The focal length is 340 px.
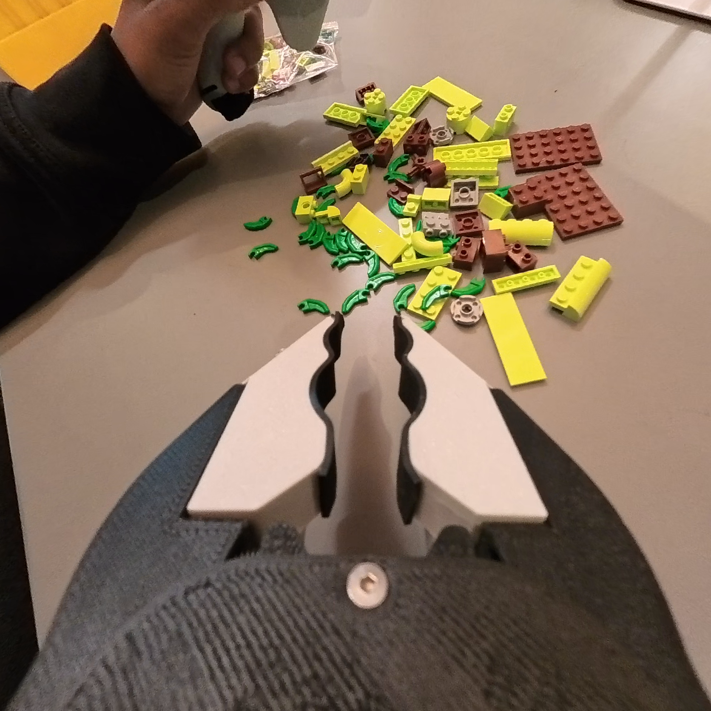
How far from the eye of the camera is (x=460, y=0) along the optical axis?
297 mm

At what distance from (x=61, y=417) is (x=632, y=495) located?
0.28m

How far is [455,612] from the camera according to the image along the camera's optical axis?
47 mm

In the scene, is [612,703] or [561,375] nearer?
[612,703]

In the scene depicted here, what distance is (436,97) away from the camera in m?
0.25

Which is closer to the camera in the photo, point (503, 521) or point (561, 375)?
point (503, 521)

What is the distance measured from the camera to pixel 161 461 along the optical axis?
3.00 inches

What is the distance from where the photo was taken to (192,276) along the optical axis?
228 mm

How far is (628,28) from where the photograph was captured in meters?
0.24

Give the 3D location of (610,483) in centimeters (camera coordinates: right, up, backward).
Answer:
(10.2, -5.1, -13.3)

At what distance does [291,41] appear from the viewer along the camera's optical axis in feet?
0.70

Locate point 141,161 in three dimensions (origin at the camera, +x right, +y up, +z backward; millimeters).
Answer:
(-148, 137, -244)

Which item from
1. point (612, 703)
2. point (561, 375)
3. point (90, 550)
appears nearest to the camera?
point (612, 703)

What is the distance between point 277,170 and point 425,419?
0.24 meters

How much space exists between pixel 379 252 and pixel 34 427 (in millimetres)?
222

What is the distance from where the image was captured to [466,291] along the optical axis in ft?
0.58

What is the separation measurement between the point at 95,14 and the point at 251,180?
29.7 cm

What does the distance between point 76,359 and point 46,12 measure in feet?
1.21

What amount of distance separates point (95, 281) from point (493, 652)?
0.972ft

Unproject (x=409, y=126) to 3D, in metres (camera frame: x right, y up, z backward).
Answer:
(0.039, 0.164, -0.238)

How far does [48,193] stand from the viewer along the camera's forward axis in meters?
0.23

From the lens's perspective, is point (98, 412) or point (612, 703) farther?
point (98, 412)

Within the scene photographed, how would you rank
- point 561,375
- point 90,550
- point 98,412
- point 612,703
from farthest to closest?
point 98,412 > point 561,375 > point 90,550 > point 612,703
